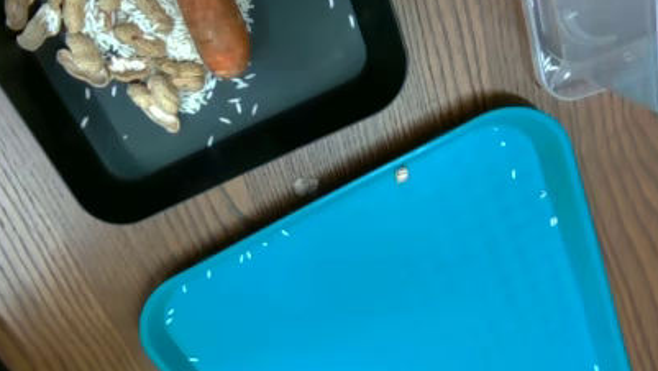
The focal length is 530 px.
distance camera the spot at pixel (532, 102)
1. 347 mm
2. 1809 mm
3. 1043 mm
4. 602 mm
Answer: 1. 347 mm
At what distance from the camera does the spot at pixel (430, 15) appear?
1. 611 mm
2. 312 mm
3. 1195 mm
Answer: 2. 312 mm
Is it the spot at pixel (146, 348) or the spot at pixel (237, 56) that's farther from the camera?
1. the spot at pixel (146, 348)
2. the spot at pixel (237, 56)
Answer: 1. the spot at pixel (146, 348)
How much farther than the spot at pixel (41, 161) is the spot at pixel (524, 348) from the camera?
1. 241 mm
2. 75 mm
3. 433 mm
4. 134 mm
Answer: 4. 134 mm
Please report the distance between the lens and the spot at pixel (184, 119).
1. 149 mm
2. 605 mm
3. 1220 mm
4. 300 mm
Answer: 4. 300 mm
